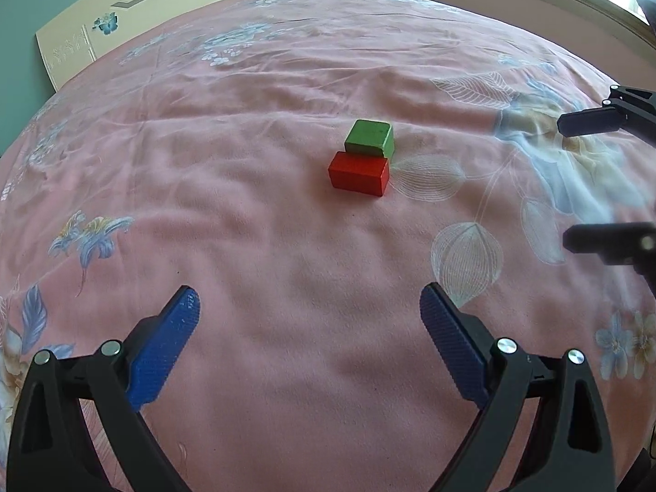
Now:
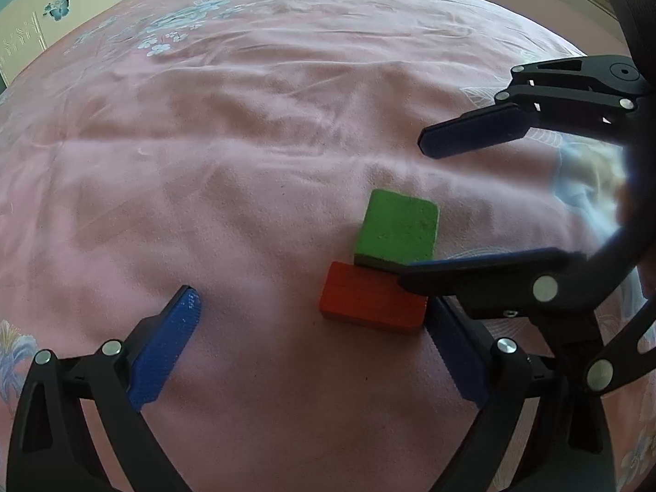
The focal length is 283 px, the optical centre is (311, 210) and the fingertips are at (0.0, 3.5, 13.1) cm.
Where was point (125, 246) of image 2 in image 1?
[213, 162]
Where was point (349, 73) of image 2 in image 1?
[357, 74]
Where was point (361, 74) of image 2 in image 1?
[364, 74]
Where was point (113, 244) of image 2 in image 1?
[204, 162]
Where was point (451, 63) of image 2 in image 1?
[433, 65]
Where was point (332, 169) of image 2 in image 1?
[341, 122]
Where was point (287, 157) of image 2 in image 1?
[315, 118]
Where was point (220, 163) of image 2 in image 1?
[275, 120]
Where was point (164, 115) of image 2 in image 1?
[233, 100]
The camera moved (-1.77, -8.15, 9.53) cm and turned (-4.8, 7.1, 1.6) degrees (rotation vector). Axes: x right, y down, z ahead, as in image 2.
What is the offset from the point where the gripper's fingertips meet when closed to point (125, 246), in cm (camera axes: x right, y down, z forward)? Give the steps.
Match in image 1: (213, 162)
Lens distortion: too large to triangulate
Depth by eye ≈ 12.9 cm
Right of the camera ≈ -10.1 cm
Down from the camera ≈ 2.0 cm
From the fingertips = (right, down, depth) - fingertips = (-10.1, 2.0, 12.9) - (0.0, 3.5, 13.1) = (-10.1, -1.5, -0.2) cm
Between the fingers? no
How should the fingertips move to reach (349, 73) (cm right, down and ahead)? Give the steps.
Match in image 1: (357, 74)
Lens distortion: large, but it has little effect on this depth
Without the rotation = (357, 74) rotated by (4.8, -7.1, -1.6) degrees = (319, 45)
Shift in x = 319 - 349 = -30 px
Pixels from centre = 319 - 311 = 8 px
Depth = (focal length · move right - pixels from centre · move ahead) / shift = (283 · (-1.77) - 8 · 9.53) / (-30) = (-500.91 - 76.24) / (-30) = -577.15 / (-30) = 19.2 cm
Right of the camera ≈ 2.8 cm
Down from the camera ≈ -10.2 cm
From the fingertips = (right, down, depth) - fingertips = (2.8, -10.2, 19.2) - (0.0, 3.5, 13.1) = (2.8, -13.7, 6.1) cm
Between the fingers? no
